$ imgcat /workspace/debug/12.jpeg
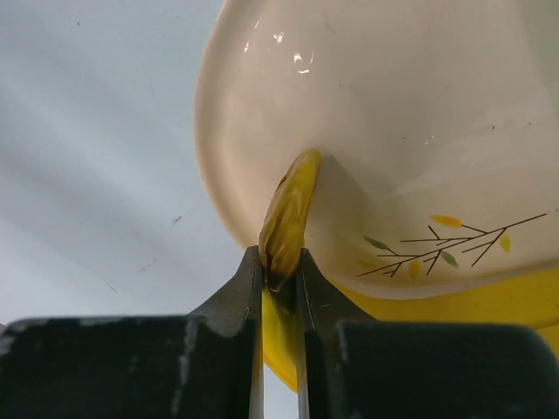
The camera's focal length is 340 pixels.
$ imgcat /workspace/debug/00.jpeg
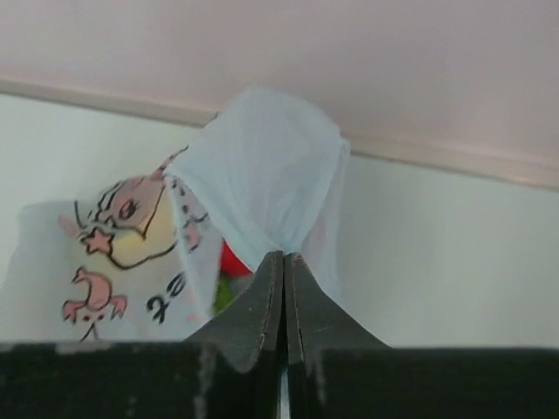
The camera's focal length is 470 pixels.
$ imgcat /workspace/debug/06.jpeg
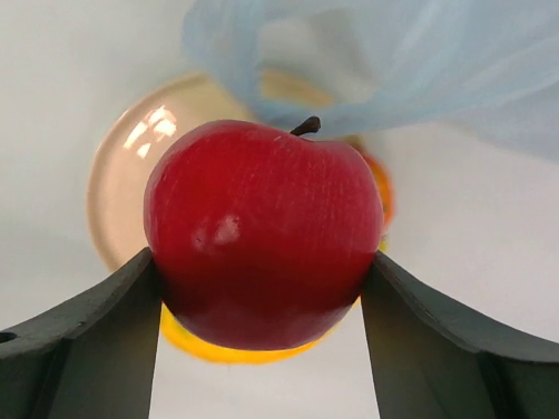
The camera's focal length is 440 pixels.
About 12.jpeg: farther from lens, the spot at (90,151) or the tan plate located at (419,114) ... the spot at (90,151)
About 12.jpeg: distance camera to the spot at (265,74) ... 0.137 m
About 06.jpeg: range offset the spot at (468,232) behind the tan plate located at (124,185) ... 0.093 m
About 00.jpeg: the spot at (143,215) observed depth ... 0.503 m
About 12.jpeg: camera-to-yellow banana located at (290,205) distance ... 0.113 m
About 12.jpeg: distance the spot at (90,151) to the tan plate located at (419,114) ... 0.166 m
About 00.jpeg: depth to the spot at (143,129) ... 0.618 m
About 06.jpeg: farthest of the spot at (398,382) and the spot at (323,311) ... the spot at (323,311)
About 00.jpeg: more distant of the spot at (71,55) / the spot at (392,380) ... the spot at (71,55)
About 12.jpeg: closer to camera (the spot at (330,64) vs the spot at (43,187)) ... the spot at (330,64)
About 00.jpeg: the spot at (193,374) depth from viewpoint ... 0.034 m
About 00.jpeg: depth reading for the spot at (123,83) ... 0.587 m
